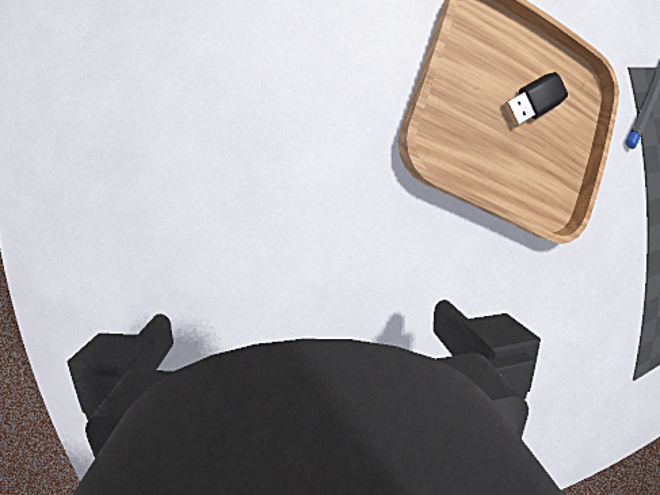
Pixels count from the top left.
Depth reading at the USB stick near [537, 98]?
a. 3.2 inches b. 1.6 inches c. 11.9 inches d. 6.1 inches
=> d. 6.1 inches
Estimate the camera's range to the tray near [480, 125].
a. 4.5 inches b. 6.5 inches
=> b. 6.5 inches
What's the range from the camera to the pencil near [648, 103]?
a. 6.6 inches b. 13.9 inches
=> a. 6.6 inches
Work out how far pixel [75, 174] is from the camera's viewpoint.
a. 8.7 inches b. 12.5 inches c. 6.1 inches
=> c. 6.1 inches
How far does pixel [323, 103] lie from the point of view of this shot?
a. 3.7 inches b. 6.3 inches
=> b. 6.3 inches
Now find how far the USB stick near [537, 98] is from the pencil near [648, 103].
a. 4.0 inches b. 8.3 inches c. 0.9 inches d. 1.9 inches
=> a. 4.0 inches
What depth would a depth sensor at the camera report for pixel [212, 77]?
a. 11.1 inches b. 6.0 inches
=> b. 6.0 inches
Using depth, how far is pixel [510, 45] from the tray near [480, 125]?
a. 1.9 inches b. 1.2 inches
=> a. 1.9 inches
